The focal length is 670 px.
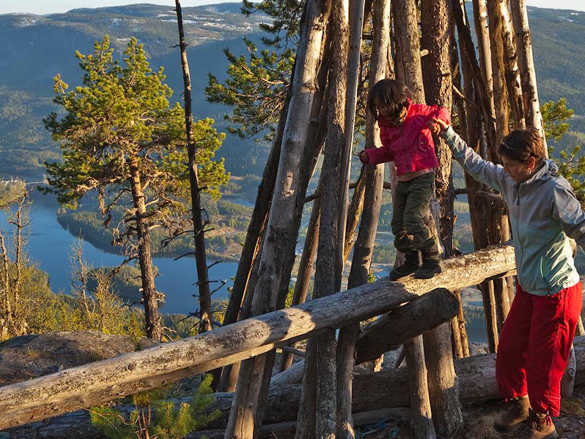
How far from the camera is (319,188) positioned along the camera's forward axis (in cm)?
506

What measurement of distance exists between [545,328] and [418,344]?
101 cm

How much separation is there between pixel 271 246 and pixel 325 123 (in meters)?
1.19

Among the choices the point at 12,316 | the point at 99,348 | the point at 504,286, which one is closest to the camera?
the point at 504,286

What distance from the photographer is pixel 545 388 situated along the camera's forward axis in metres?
4.28

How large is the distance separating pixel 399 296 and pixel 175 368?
1620 mm

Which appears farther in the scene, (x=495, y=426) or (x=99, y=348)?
(x=99, y=348)

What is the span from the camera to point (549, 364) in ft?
13.8

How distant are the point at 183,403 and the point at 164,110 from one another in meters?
14.2

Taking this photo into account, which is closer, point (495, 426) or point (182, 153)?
point (495, 426)

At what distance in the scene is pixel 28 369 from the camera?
8725mm

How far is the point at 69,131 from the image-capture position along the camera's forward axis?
16.2 m

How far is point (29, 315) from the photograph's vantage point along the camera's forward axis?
23.9 meters

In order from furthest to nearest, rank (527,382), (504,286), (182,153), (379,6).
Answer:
1. (182,153)
2. (504,286)
3. (379,6)
4. (527,382)

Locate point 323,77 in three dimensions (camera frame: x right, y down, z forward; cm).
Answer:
(26, -120, 557)

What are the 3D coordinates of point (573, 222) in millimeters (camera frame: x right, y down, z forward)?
(1645, 14, 3853)

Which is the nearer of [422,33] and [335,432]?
[335,432]

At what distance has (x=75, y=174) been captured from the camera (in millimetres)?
16347

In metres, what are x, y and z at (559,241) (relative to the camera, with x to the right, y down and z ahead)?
(1.63, 0.13, 4.03)

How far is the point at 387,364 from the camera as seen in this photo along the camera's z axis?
8.93 metres

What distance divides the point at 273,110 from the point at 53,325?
51.8 ft

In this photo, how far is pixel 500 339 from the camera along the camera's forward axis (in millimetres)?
4546

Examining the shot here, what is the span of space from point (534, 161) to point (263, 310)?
2.20 meters
